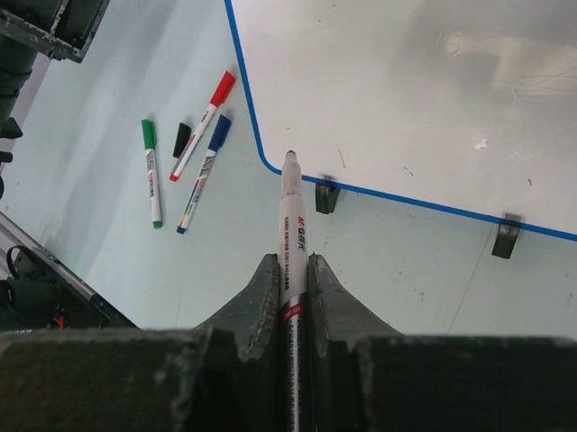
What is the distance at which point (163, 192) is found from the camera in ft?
1.533

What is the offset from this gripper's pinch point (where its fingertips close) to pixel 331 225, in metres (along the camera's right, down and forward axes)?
(0.038, -0.009, 0.221)

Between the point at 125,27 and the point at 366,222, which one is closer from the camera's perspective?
the point at 366,222

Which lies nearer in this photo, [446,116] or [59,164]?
[446,116]

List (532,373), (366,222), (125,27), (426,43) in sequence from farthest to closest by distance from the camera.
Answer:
1. (125,27)
2. (366,222)
3. (426,43)
4. (532,373)

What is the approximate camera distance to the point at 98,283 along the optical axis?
1.614 ft

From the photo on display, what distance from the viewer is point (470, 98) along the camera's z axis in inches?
9.74

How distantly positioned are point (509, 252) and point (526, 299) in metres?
0.040

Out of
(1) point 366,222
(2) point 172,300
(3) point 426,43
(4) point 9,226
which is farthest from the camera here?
(4) point 9,226

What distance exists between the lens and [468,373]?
0.105 ft

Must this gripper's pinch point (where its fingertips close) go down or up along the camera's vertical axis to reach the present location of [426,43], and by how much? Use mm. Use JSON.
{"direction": "up", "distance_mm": 126}

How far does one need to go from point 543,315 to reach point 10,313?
0.528 metres

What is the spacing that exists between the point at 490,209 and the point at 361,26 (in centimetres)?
16.4

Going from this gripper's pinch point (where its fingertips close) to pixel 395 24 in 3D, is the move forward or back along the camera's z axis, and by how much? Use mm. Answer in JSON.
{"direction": "forward", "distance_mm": 92}

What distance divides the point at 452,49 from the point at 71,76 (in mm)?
562

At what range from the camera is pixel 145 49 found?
52.4 centimetres

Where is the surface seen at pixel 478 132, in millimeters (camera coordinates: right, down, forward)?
(129, -57, 259)

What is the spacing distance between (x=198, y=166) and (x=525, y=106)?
33.0 cm

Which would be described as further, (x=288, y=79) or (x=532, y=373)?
(x=288, y=79)

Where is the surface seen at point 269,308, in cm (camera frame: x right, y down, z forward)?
(-0.4, 2.2, 9.1)

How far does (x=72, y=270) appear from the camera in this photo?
517 millimetres

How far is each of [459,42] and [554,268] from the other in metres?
0.185

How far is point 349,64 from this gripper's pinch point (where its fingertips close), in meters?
0.182

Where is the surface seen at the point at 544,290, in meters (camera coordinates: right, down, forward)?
(0.195, 0.057, 0.287)

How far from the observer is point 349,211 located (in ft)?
1.196

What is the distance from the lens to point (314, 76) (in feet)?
0.965

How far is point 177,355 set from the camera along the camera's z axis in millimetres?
34
